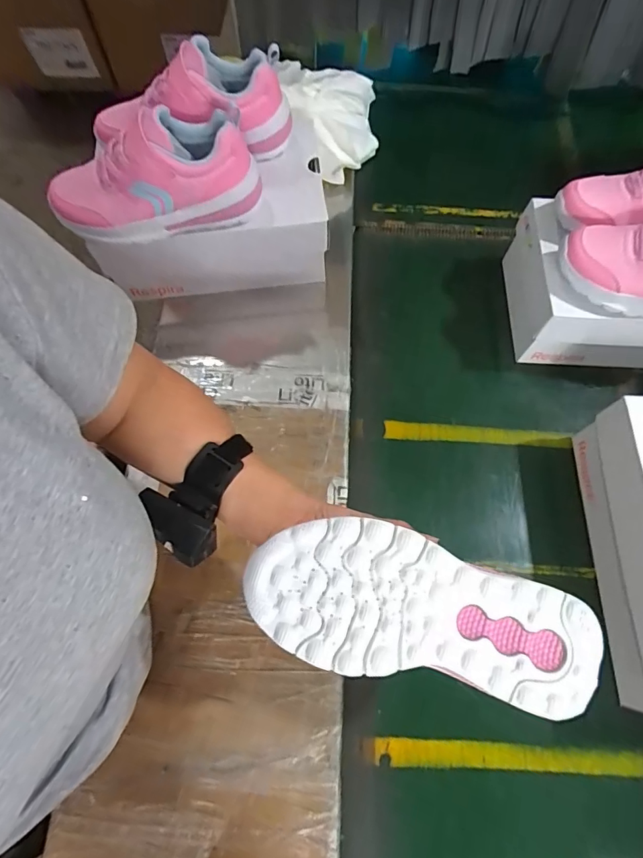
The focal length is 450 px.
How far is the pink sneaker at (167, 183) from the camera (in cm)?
49.1
